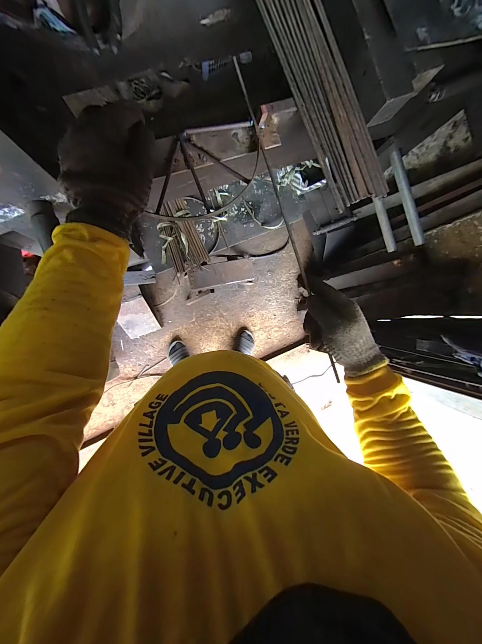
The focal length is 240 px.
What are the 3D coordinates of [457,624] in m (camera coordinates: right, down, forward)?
(0.111, 0.154, 0.125)

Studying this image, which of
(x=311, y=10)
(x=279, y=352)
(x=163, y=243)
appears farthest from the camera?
(x=279, y=352)

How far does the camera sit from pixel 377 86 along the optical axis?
0.336 meters

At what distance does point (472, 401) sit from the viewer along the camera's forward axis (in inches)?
21.58

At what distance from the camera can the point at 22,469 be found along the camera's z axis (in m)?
0.167

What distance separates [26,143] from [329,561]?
0.724 meters

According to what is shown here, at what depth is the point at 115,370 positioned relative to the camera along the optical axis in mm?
1168

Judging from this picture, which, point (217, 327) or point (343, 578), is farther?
point (217, 327)

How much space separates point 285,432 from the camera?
0.256 m

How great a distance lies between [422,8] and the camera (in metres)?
0.330

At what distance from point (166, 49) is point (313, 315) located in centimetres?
58.4

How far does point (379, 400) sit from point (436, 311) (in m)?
0.782

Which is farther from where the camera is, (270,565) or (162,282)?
(162,282)

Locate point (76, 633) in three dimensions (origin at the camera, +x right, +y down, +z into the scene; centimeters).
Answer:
(-7.7, 14.6, 11.2)

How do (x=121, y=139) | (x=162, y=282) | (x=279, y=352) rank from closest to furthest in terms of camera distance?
1. (x=121, y=139)
2. (x=162, y=282)
3. (x=279, y=352)

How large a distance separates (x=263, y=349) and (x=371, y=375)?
102.8 cm

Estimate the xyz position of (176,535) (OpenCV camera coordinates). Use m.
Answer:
(-0.042, 0.137, 0.153)

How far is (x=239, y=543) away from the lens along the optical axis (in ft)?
0.516

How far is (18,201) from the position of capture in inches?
12.87

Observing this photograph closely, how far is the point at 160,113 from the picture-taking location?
1202 millimetres

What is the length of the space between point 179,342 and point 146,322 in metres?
0.218

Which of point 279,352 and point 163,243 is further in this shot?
point 279,352

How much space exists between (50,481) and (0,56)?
60.7cm
